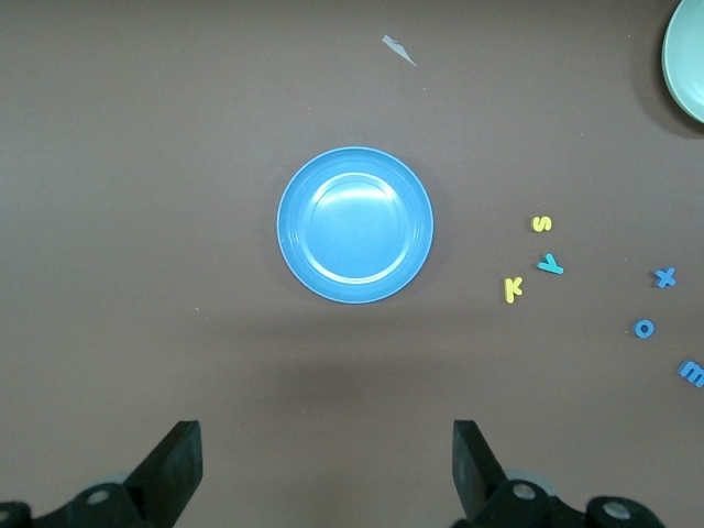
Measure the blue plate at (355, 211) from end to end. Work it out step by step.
Physical span ~ 19.8 cm
Edge pixels: (355, 146), (355, 303)
Span in pixels = 303 - 146 = 157 px
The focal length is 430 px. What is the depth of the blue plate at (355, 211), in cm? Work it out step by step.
Depth = focal length * physical span / span in pixels = 430 * 19.8 / 157 = 54.2 cm
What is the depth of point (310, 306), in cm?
57.4
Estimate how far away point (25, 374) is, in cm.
58.2
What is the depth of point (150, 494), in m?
0.115
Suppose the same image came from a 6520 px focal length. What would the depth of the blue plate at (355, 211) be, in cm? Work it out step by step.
Depth = focal length * physical span / span in pixels = 6520 * 19.8 / 157 = 822.3 cm
